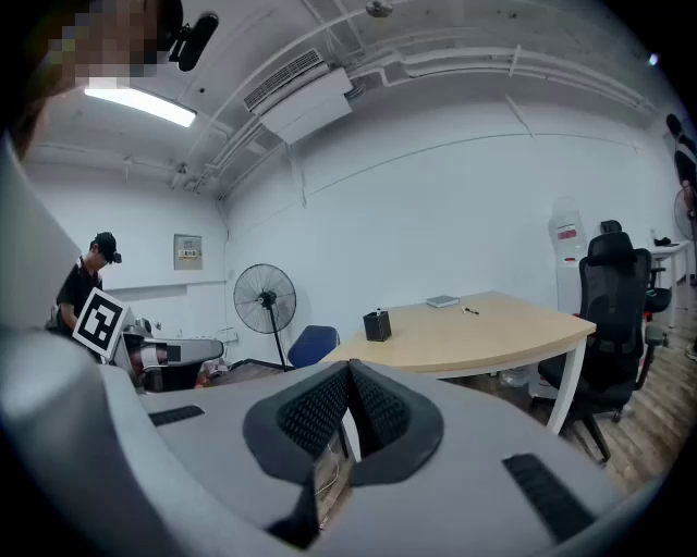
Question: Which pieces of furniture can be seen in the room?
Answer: There is a light wood-topped table with white legs, a black mesh office chair, a blue chair and a white table in the background.

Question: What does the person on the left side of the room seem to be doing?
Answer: The person seems to be working with a hand-held device that has a black-and-white square marker on it.

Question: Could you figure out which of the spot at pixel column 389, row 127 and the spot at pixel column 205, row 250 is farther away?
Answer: The spot at pixel column 205, row 250

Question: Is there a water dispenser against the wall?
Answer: Yes, a white water dispenser with a clear bottle on top stands against the wall.

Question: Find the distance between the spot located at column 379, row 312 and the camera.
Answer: 69 cm

